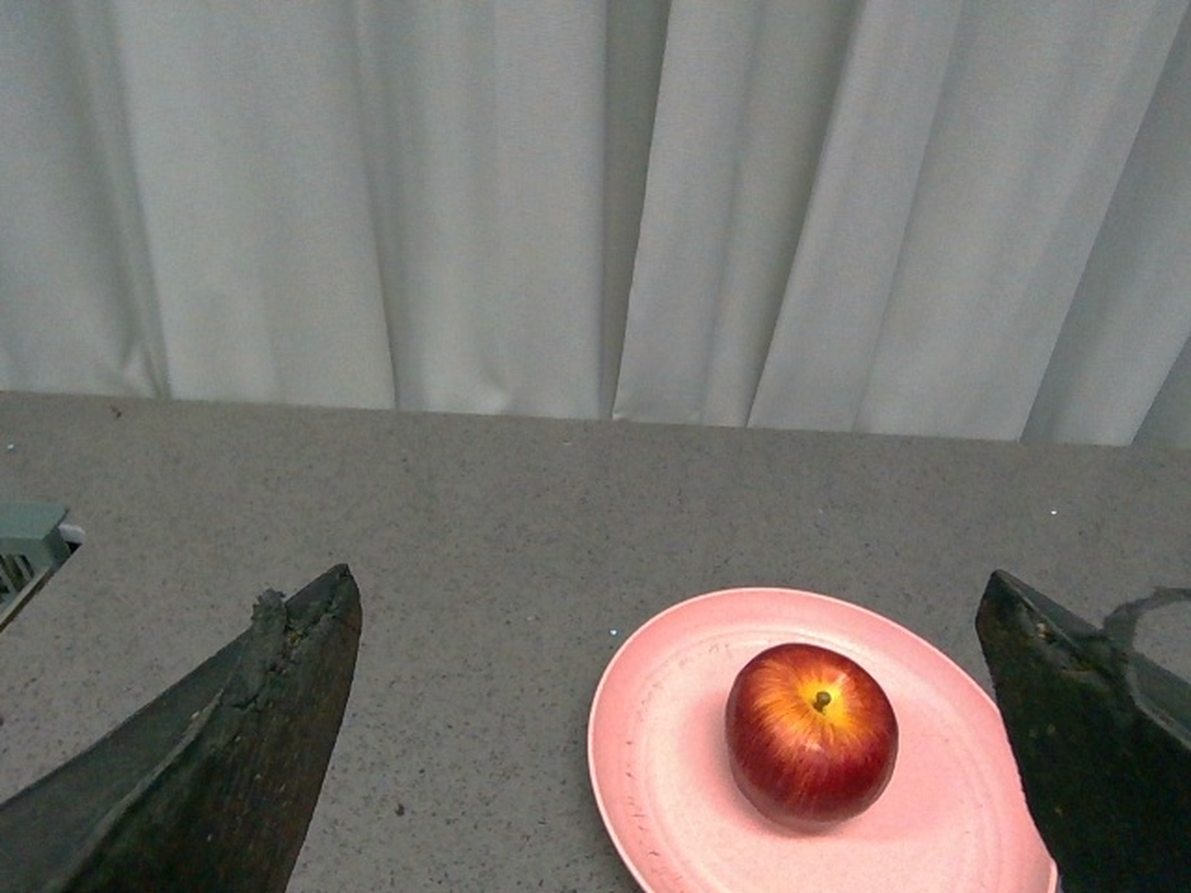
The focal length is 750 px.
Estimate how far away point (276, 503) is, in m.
0.569
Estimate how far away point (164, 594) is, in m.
0.484
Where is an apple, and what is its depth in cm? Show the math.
Pixel: (812, 732)
Edge pixels: (812, 646), (812, 830)
Size in the image = 830 − 646 = 184 px
True size ≈ 8.3 cm
Distance from the camera = focal length × true size / size in the image = 750 × 8.3 / 184 = 33.8 cm
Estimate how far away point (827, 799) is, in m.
0.329
